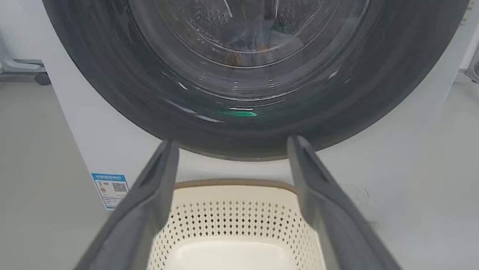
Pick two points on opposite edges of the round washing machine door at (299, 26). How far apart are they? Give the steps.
Physical span ≈ 43.9 cm
Edges: (53, 26), (456, 26)
Span in pixels = 456 − 53 = 403 px
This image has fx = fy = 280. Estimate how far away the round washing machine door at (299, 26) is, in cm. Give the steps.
Distance = focal length × physical span ÷ span in pixels = 280 × 43.9 ÷ 403 = 30.5 cm
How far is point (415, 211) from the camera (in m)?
0.69
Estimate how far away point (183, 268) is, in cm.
49.2
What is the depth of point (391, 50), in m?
0.32
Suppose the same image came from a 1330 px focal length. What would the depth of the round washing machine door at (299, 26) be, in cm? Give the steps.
Distance = focal length × physical span ÷ span in pixels = 1330 × 43.9 ÷ 403 = 144.9 cm
